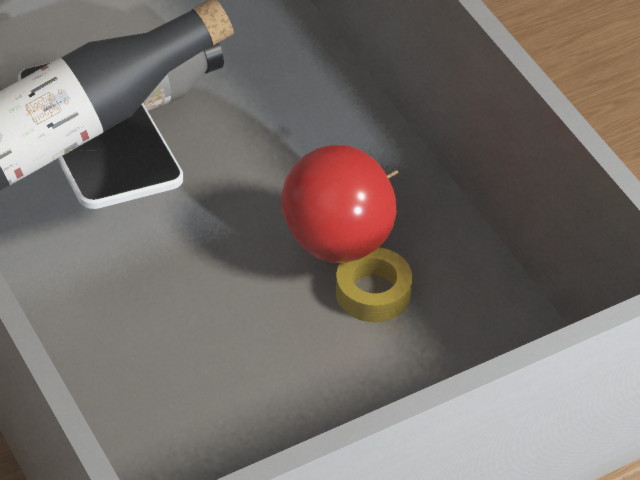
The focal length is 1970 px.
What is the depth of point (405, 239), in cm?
143.5
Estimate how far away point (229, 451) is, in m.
1.311
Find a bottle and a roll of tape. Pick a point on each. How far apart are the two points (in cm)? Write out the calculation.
Bottle: pixel (96, 89), depth ~ 135.9 cm
Roll of tape: pixel (374, 302), depth ~ 137.2 cm
Gap in the image plane ~ 24.2 cm
Depth gap = 137.2 - 135.9 = 1.3 cm
Straight-line distance = sqrt(gap in the image plane**2 + depth gap**2) = sqrt(24.2**2 + 1.3**2) = 24.2 cm
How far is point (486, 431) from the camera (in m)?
1.184
